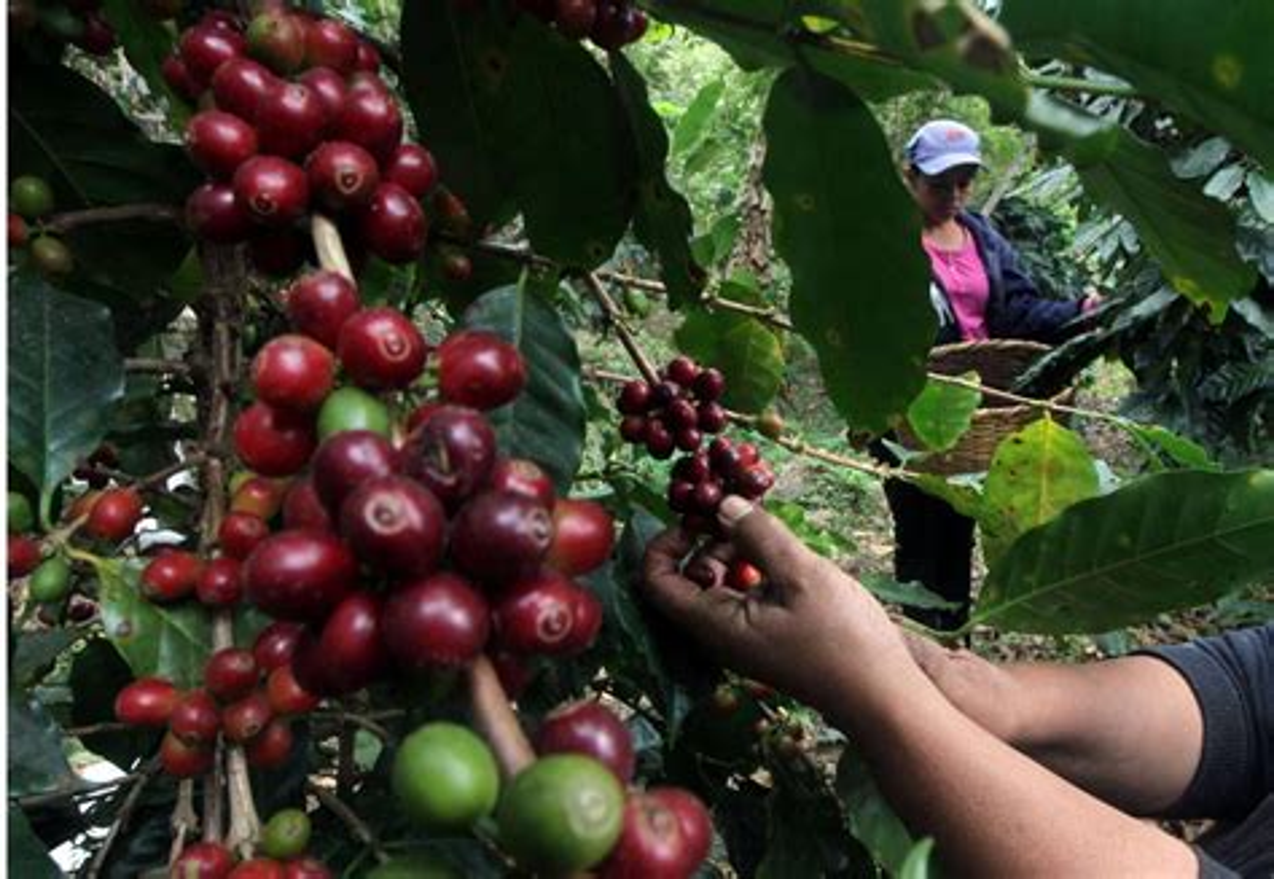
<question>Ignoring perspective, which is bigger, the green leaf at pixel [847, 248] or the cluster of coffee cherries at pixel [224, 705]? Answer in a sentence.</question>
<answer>The green leaf is the bigger object.</answer>
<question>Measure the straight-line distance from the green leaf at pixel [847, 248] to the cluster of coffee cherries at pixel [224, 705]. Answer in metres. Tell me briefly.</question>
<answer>0.277 m or so.</answer>
